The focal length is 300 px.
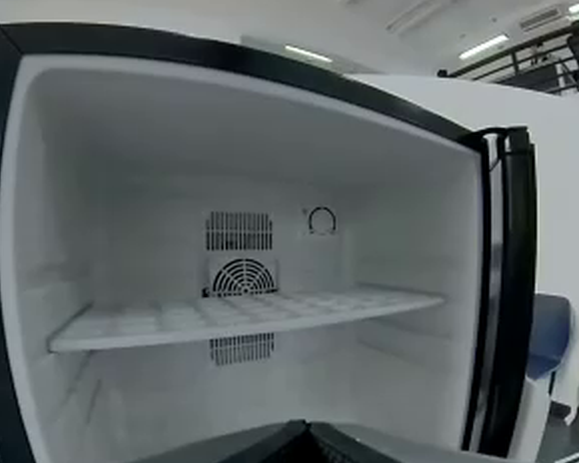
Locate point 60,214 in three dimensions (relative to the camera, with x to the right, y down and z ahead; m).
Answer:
(-0.160, -0.016, 0.188)

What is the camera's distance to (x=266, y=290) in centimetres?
38.7

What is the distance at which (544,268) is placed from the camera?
1.599 metres

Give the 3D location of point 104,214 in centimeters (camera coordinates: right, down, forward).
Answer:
(-19.9, -2.3, 30.5)

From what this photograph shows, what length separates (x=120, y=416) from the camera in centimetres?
29.3

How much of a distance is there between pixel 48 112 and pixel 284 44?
539.7 cm

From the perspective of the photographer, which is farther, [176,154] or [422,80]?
[422,80]

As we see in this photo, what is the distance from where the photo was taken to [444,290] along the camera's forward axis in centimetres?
30.0

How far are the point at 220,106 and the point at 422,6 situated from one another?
265.55 inches

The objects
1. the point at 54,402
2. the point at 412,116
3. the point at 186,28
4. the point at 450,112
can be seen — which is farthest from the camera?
the point at 186,28

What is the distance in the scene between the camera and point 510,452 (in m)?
0.258

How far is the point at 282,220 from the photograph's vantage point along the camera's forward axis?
40.8 centimetres

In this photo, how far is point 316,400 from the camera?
42.0 centimetres

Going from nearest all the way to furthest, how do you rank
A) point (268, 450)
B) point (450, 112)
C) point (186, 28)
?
point (268, 450) < point (450, 112) < point (186, 28)

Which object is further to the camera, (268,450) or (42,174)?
(42,174)

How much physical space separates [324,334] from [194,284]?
0.681 feet

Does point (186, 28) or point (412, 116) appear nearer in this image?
point (412, 116)

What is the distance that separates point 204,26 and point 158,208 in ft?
16.299

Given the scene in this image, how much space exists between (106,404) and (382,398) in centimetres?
35.7

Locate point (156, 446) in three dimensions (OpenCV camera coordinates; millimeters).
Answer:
(-175, 267, 310)

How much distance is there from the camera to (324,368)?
1.409 ft

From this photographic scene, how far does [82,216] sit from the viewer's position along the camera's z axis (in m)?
0.253
